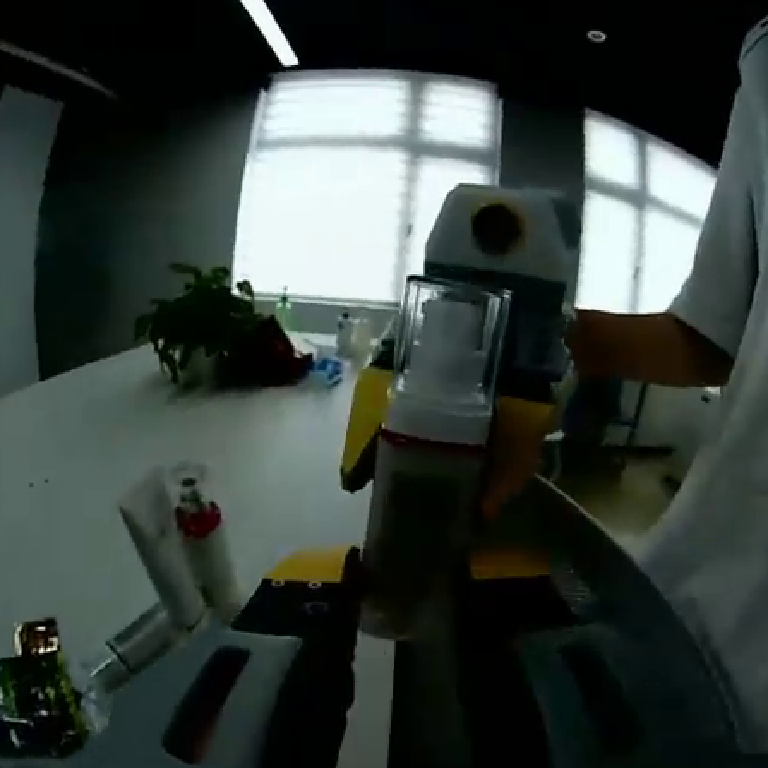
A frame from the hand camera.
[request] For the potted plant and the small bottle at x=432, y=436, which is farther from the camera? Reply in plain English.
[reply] The potted plant lies farther out.
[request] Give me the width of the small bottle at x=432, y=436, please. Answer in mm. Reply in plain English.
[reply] 27 mm or so.
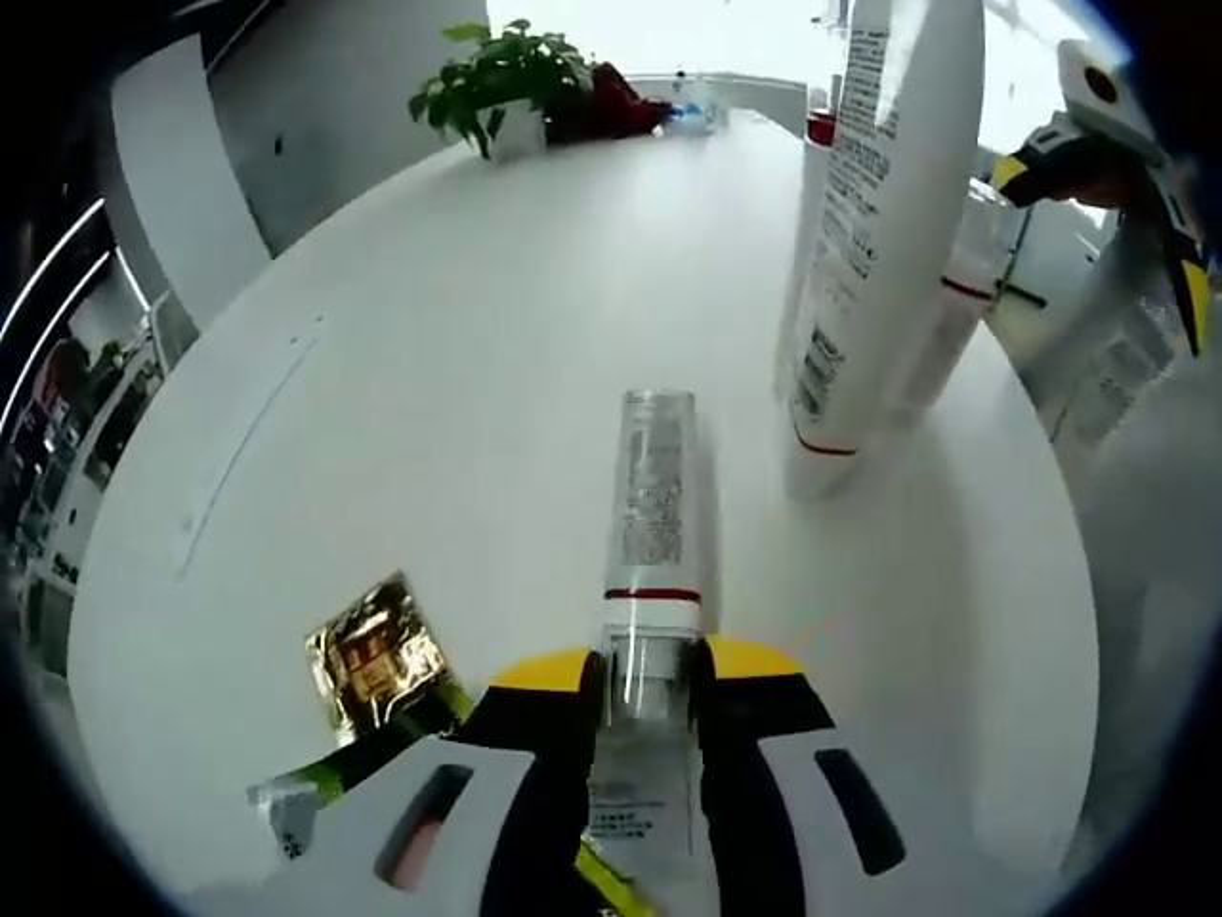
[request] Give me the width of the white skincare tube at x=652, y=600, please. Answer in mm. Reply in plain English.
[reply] 27 mm or so.
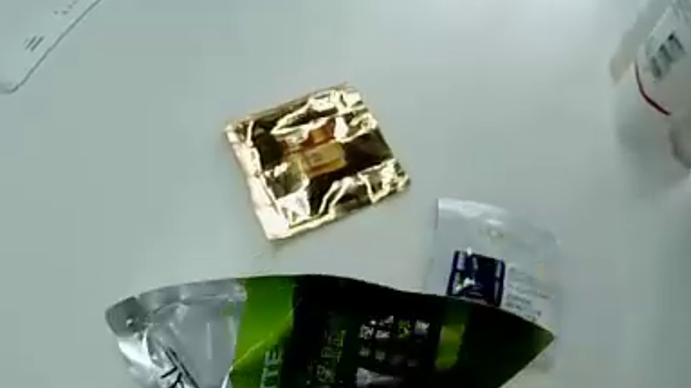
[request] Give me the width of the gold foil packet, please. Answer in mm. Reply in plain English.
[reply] 62 mm or so.
